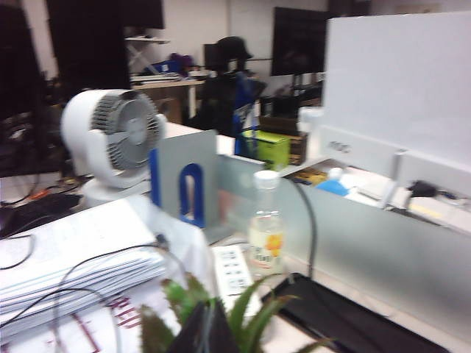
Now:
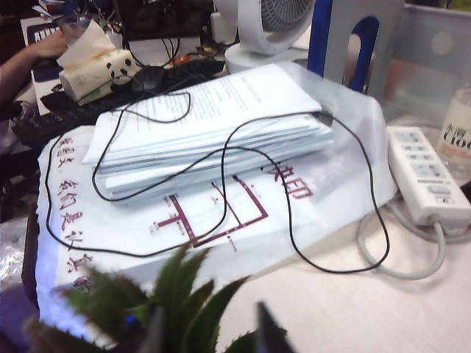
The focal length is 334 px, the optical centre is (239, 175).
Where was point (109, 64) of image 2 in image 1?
out of view
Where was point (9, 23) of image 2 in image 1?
out of view
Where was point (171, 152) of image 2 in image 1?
[3, 301]
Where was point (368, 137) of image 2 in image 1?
[192, 261]
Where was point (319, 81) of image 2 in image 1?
[158, 214]
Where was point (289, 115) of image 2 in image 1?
[125, 249]
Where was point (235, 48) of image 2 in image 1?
[93, 182]
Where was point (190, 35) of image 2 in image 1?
[50, 171]
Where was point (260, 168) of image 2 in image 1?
[99, 303]
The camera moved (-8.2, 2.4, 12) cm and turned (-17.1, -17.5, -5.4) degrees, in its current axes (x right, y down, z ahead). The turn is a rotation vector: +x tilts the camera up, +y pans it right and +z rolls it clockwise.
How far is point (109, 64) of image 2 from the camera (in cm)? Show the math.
In image 1: out of view, so can't triangulate
Depth: about 64.0 cm
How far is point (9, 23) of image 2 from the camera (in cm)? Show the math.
In image 1: out of view, so can't triangulate
Depth: about 170.0 cm
